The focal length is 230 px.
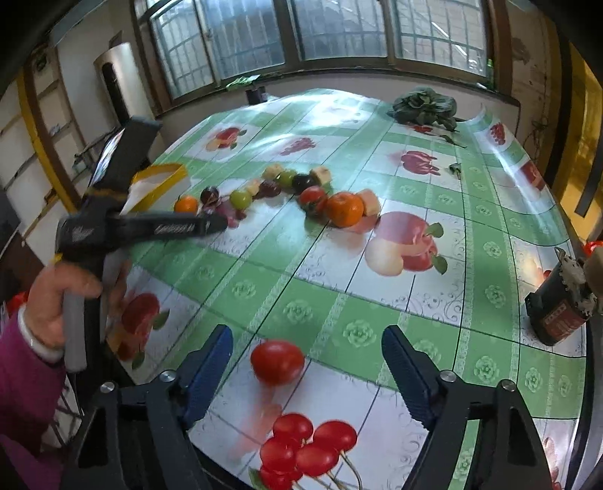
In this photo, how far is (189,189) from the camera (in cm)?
35.6

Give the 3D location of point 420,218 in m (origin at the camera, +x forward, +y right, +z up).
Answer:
(0.222, 0.124, 0.052)

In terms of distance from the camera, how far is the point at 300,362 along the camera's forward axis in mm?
129

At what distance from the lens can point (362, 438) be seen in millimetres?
109

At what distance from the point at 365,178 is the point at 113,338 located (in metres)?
0.359

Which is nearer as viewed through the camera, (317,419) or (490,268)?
(317,419)

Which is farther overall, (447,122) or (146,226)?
(447,122)

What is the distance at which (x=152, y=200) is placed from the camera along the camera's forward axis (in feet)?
0.964

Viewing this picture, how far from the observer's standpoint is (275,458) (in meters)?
0.104

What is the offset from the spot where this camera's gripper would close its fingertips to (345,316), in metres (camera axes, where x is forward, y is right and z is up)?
(0.038, 0.030, 0.001)

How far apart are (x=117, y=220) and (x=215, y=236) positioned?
13.4cm

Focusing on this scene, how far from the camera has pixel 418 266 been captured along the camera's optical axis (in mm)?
184

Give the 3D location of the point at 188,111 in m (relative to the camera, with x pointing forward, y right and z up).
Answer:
(1.446, -0.961, 1.312)

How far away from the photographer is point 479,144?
0.338m

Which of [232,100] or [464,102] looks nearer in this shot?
[464,102]

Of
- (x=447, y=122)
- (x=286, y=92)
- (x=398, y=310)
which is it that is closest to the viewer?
(x=398, y=310)

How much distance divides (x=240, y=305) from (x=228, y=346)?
0.281 feet

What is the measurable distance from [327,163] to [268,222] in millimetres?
147

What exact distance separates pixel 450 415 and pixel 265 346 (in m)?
0.103

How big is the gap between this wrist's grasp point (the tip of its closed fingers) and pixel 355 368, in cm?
4.6

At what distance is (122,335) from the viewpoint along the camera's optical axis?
0.180m

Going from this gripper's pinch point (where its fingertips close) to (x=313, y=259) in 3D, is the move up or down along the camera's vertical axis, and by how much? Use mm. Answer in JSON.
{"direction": "up", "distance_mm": 44}

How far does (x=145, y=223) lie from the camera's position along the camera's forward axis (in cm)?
13.7

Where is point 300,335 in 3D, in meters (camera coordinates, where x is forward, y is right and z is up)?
(0.163, -0.002, -0.049)

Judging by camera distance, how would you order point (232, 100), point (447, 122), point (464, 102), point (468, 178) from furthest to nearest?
point (232, 100)
point (464, 102)
point (447, 122)
point (468, 178)

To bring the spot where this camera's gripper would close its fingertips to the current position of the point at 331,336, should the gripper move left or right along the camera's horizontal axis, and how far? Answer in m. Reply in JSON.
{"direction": "right", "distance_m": 0.019}

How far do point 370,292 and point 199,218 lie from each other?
0.151 m
